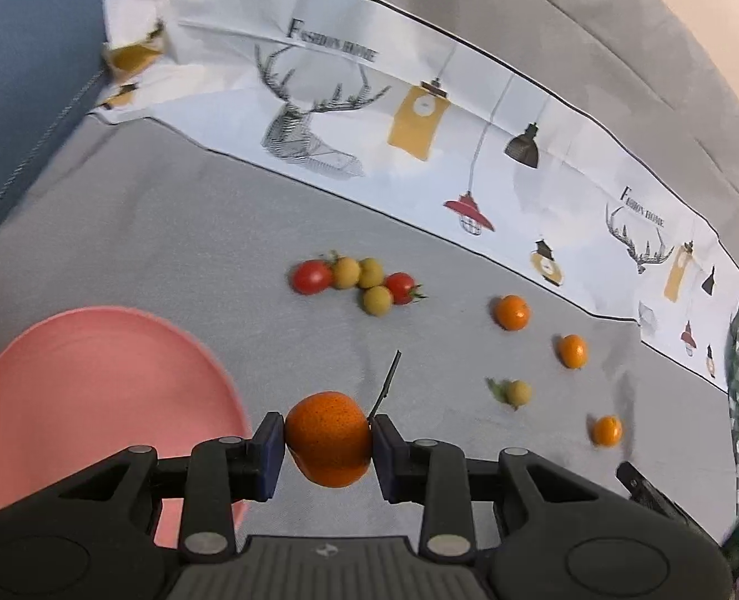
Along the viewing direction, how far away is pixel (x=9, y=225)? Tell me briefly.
Somewhere near 23.7 cm.
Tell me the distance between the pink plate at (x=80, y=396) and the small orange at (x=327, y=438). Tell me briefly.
approx 20.6 cm
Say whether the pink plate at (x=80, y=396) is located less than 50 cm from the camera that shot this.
yep
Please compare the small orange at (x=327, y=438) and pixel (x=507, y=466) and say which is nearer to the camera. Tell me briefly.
Pixel (x=507, y=466), I think.
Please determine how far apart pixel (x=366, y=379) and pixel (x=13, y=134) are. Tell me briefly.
Close to 37.9 cm.
